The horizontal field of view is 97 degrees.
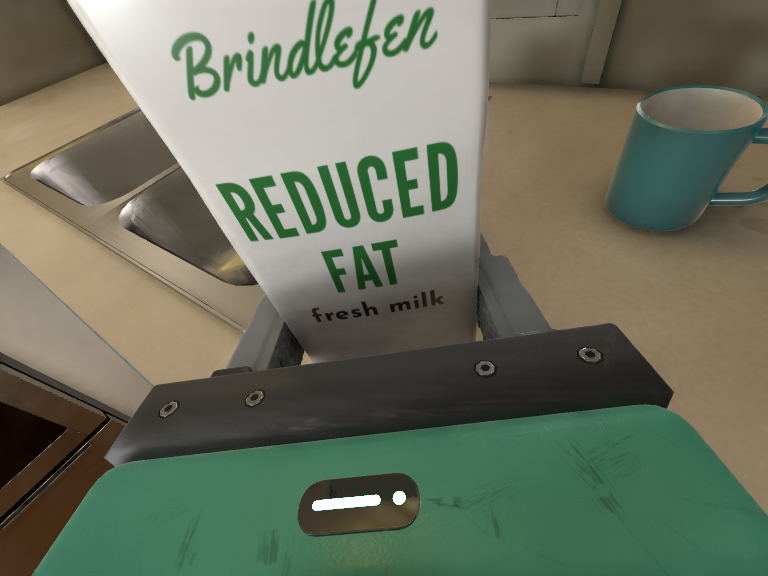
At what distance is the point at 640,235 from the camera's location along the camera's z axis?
1.006 ft

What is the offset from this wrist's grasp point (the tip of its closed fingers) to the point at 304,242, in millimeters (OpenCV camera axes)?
(-21, 2, -76)

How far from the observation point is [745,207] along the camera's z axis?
12.08 inches

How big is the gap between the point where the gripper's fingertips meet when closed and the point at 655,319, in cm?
22.2

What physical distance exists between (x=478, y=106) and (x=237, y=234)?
6.3cm

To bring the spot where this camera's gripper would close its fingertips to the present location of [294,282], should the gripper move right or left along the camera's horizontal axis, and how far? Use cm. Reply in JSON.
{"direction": "left", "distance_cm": 2.6}

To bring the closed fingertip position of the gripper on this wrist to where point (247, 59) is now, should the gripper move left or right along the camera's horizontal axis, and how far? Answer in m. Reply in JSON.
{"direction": "left", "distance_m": 0.023}

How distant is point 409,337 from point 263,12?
97 millimetres

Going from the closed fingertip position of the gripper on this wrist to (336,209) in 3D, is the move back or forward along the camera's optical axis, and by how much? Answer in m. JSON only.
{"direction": "back", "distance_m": 0.084}

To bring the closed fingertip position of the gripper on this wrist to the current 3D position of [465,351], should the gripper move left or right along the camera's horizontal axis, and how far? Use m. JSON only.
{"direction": "right", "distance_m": 0.018}

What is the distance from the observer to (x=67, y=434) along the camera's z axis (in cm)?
94.0

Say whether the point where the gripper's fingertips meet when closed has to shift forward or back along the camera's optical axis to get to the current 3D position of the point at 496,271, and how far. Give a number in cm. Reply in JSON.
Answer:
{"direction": "back", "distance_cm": 4.4}

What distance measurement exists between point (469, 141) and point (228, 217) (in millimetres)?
58

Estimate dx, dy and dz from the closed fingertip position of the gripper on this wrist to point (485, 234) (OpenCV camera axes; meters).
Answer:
(0.101, -0.040, 0.177)

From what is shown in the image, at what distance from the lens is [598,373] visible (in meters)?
0.065

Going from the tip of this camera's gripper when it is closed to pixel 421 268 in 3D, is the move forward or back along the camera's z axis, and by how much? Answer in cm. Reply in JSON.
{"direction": "back", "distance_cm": 6.7}

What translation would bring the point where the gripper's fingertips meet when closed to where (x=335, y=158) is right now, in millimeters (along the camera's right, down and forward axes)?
(-10, -13, -93)

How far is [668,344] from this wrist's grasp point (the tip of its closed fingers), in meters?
0.219

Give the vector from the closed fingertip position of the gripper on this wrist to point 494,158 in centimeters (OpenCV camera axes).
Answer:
(13.7, -14.8, 26.1)

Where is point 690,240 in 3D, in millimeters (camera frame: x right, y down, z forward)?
(264, -41, 294)
